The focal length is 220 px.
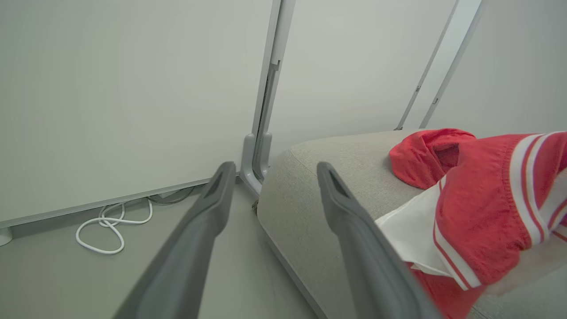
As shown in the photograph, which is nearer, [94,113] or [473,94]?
[94,113]

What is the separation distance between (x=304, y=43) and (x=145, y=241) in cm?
78.2

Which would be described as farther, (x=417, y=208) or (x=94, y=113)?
(x=94, y=113)

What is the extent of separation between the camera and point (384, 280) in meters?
0.05

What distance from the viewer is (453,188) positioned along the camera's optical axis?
20.7cm

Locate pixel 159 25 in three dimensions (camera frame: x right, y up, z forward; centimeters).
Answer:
(-28.1, 28.9, 48.0)

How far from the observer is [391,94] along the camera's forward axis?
1207mm

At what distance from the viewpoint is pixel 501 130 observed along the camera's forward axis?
3.353ft

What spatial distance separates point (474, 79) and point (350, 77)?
2.494 feet

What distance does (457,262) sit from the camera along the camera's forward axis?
0.619 ft

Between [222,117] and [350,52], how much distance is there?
0.58 metres

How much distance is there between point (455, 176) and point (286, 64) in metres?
0.63

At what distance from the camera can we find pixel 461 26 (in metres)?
1.14

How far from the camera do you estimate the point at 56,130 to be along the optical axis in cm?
45.7

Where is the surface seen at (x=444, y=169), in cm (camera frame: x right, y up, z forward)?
(30.3, -3.1, 40.0)

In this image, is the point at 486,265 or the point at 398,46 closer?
the point at 486,265

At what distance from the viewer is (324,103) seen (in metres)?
0.94

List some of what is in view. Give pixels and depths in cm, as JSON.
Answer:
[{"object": "striped garment", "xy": [487, 213], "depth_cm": 18.3}]
